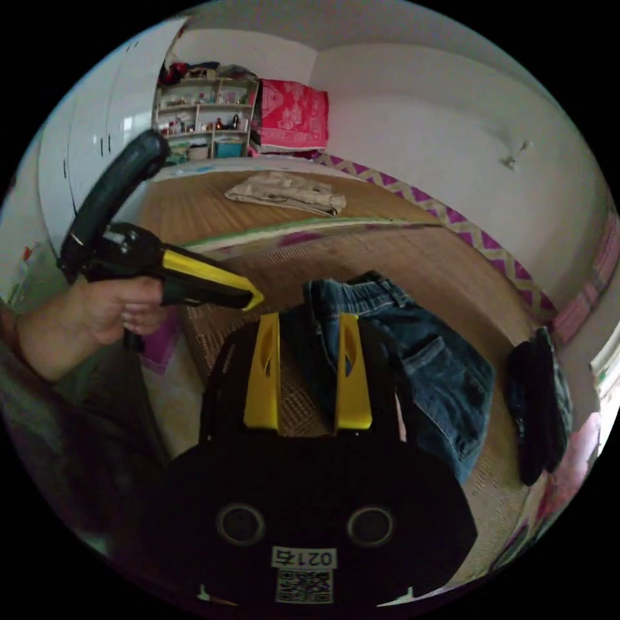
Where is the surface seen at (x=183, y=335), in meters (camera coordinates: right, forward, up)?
(-0.196, 0.241, -0.032)

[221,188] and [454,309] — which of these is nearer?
[454,309]

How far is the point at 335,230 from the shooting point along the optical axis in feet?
1.813

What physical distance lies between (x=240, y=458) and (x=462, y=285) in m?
0.844

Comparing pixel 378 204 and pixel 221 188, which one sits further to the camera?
pixel 378 204

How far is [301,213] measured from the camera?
0.564 m

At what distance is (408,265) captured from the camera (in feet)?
1.742

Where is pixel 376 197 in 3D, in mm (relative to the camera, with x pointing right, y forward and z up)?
(466, 1093, 834)

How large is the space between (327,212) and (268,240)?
28.1 cm

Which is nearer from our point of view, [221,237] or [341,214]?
[221,237]

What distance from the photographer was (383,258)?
0.511 metres

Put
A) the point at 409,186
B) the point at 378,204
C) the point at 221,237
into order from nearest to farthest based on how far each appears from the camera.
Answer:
1. the point at 221,237
2. the point at 378,204
3. the point at 409,186

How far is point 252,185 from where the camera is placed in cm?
59.4

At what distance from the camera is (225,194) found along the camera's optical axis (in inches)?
21.95

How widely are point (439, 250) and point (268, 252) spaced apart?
83.9 cm

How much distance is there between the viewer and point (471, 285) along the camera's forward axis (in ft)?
2.004

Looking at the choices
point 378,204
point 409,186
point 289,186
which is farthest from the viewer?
point 409,186

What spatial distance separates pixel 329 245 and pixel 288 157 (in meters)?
2.195

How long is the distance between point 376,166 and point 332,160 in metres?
0.626

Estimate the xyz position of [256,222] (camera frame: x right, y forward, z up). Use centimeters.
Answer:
(-15.9, 47.7, 26.7)

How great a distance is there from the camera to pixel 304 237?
48.1cm

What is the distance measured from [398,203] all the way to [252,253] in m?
1.363

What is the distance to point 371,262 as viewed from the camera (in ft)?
1.567
